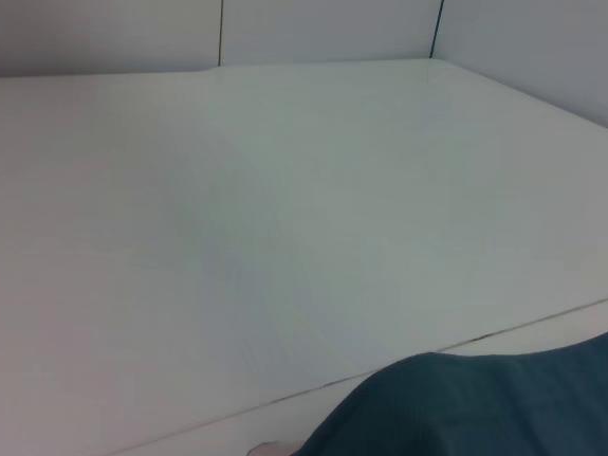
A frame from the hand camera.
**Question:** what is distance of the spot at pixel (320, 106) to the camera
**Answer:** 77.6 centimetres

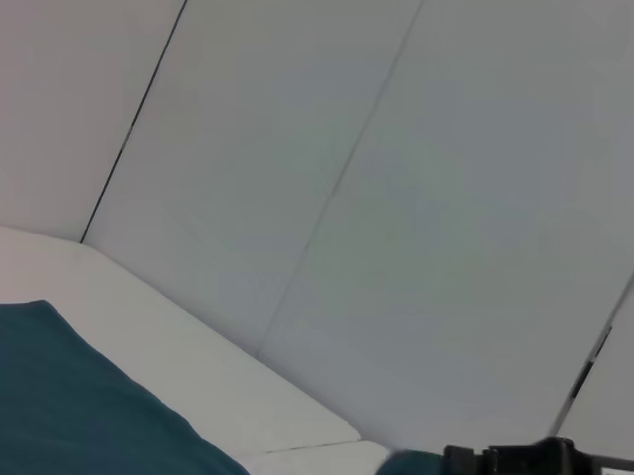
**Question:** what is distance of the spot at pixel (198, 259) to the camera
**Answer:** 106.7 centimetres

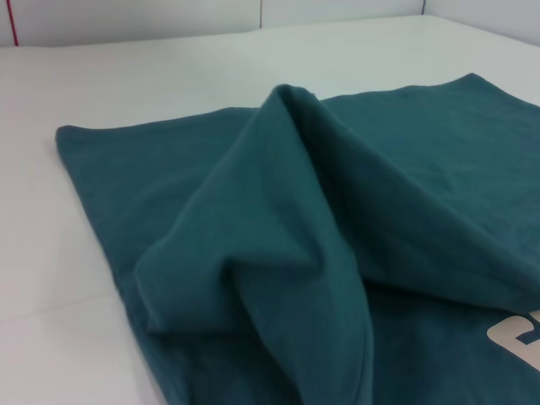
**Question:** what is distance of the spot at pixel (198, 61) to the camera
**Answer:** 73.2 centimetres

